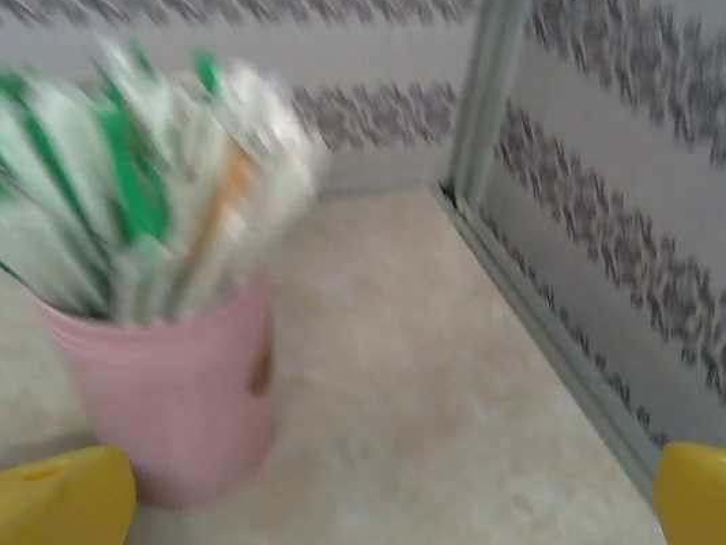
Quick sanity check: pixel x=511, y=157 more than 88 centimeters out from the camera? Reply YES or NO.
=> NO
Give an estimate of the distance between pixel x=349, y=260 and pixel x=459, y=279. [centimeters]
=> 10.3 centimeters
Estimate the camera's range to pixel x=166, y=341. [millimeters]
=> 228 millimeters
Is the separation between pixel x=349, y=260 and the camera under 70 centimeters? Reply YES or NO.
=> YES
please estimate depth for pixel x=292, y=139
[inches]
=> 8.5 inches
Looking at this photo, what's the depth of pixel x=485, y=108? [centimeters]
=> 56.2 centimeters
